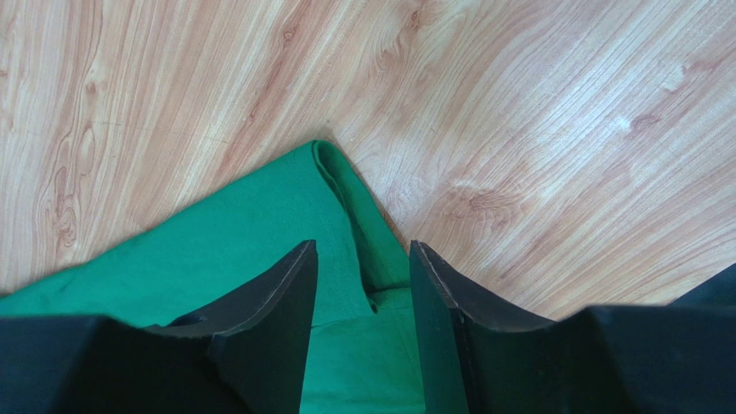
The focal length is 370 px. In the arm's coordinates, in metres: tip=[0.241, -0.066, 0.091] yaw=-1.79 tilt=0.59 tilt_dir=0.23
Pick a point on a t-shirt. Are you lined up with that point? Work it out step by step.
T-shirt: at (225, 241)
Spot straight below the gripper: (401, 188)
Gap right in the image ≈ -0.132 m
Gap up in the image ≈ -0.052 m
Image right, in the arm's axes = (cos(yaw), sin(yaw)) = (cos(-1.79), sin(-1.79)) = (-0.217, -0.976)
Image up, in the arm's axes = (-sin(yaw), cos(yaw)) = (0.976, -0.217)
Move = gap right × image right + gap up × image up = -0.132 × (-0.217, -0.976) + (-0.052) × (0.976, -0.217) = (-0.022, 0.140) m
New position = tip + move = (0.241, -0.066) + (-0.022, 0.140) = (0.219, 0.074) m
Length of the move = √((-0.022)² + 0.140²) = 0.142 m
Lined up (within 0.02 m)? 0.142 ≥ 0.02, so no
